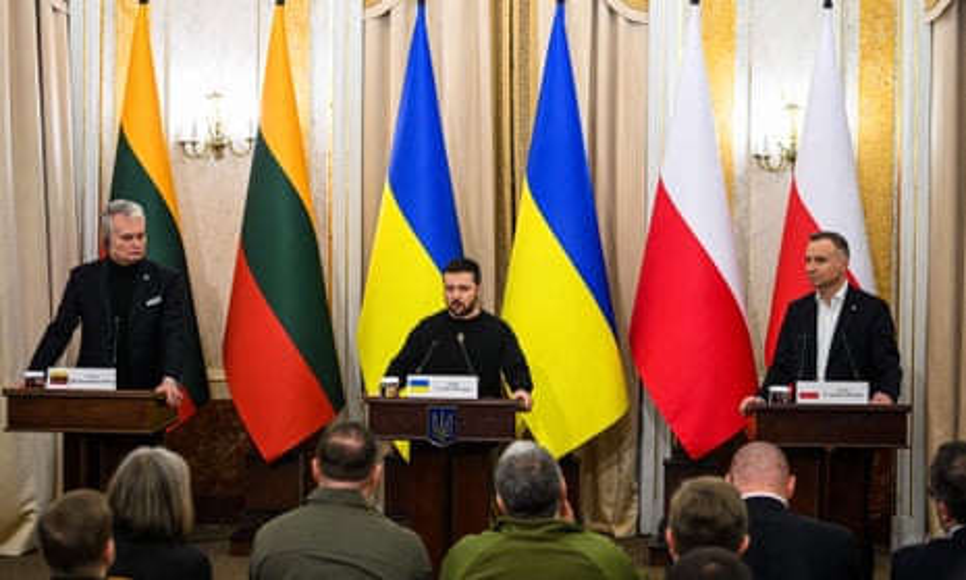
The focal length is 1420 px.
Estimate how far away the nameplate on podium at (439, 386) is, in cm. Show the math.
Opposite edges: (404, 386), (478, 387)
Actual size across the view ≈ 30.7 cm
Apparent size = √((478 − 404)² + (387 − 386)²) = 74 px
Depth = focal length × actual size ÷ apparent size = 1420 × 30.7 ÷ 74 = 589.1 cm
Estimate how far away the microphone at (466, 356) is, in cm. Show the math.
Opposite edges: (459, 331), (471, 375)
Actual size across the view ≈ 20.9 cm
Apparent size = √((471 − 459)² + (375 − 331)²) = 46 px
Depth = focal length × actual size ÷ apparent size = 1420 × 20.9 ÷ 46 = 645.2 cm
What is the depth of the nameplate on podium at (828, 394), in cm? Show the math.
Opposite edges: (795, 392), (870, 393)
Actual size across the view ≈ 30.6 cm
Apparent size = √((870 − 795)² + (393 − 392)²) = 75 px
Depth = focal length × actual size ÷ apparent size = 1420 × 30.6 ÷ 75 = 579.4 cm
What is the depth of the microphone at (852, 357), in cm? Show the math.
Opposite edges: (845, 335), (857, 381)
Actual size across the view ≈ 20.7 cm
Apparent size = √((857 − 845)² + (381 − 335)²) = 48 px
Depth = focal length × actual size ÷ apparent size = 1420 × 20.7 ÷ 48 = 612.4 cm
